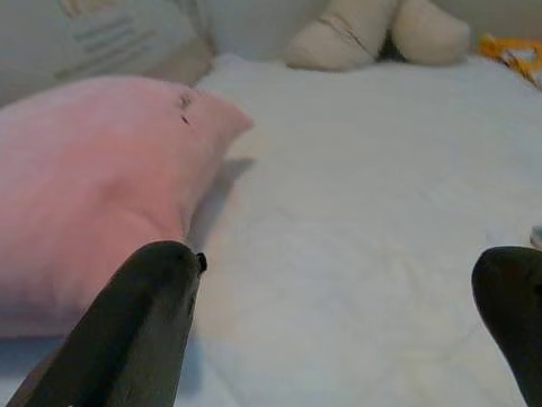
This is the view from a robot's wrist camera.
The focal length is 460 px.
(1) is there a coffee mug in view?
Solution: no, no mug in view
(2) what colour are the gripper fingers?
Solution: black or dark grey
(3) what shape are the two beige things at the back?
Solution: They're rounded and bulbous, like stuffed toy feet.
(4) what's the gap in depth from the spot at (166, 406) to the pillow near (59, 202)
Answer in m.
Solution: Along the depth axis, the pillow near (59, 202) lies beyond the spot at (166, 406) by 0.245 m.
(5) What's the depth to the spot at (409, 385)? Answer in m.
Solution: The spot at (409, 385) appears at a camera distance of 0.312 m.
